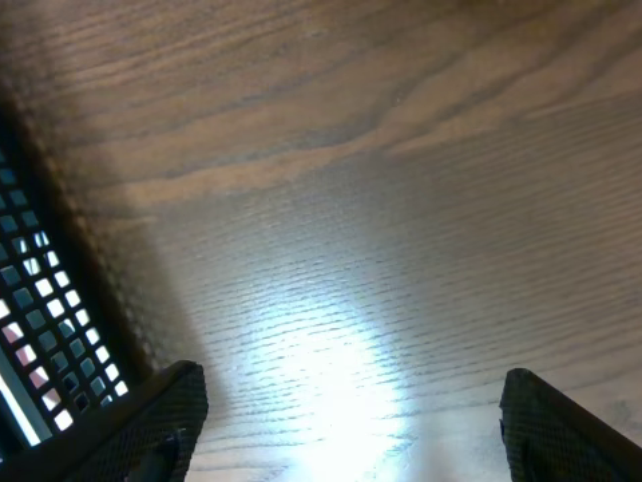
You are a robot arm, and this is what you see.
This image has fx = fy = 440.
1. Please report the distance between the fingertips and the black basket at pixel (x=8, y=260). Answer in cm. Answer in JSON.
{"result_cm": 20.8}
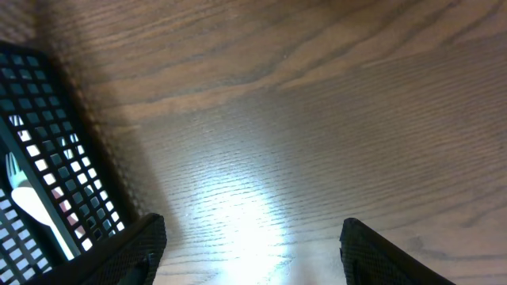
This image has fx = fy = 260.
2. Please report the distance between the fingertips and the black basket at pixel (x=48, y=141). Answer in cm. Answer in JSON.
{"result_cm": 20.8}
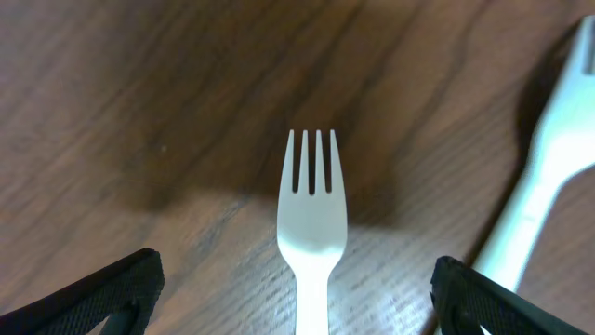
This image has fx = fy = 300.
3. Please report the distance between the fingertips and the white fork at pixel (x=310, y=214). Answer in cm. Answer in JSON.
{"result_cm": 2.4}
